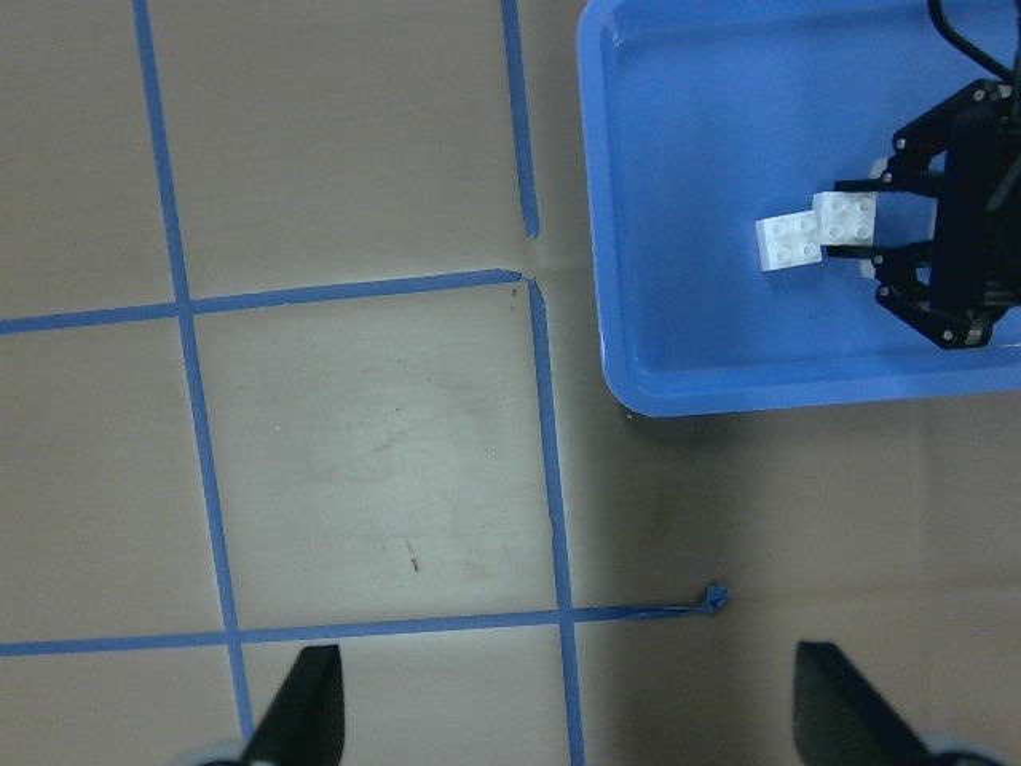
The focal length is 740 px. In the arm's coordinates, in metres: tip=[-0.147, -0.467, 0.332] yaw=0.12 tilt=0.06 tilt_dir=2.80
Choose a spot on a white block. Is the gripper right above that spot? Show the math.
White block: pixel (788, 238)
Going straight down, the gripper lands at: (565, 427)
Error right in the picture ≈ 0.139 m
Error up in the picture ≈ 0.120 m
Picture right, in the arm's axes = (cos(yaw), sin(yaw)) = (cos(0.12), sin(0.12)) = (0.993, 0.120)
Picture up, in the arm's axes = (-sin(yaw), cos(yaw)) = (-0.120, 0.993)
Move = error right × picture right + error up × picture up = 0.139 × (0.993, 0.120) + 0.120 × (-0.120, 0.993) = (0.124, 0.136) m
Goal = tip + move = (-0.147, -0.467) + (0.124, 0.136) = (-0.023, -0.331) m
Distance to move = √(0.124² + 0.136²) = 0.184 m
Lined up (within 0.02 m)? 0.184 ≥ 0.02, so no
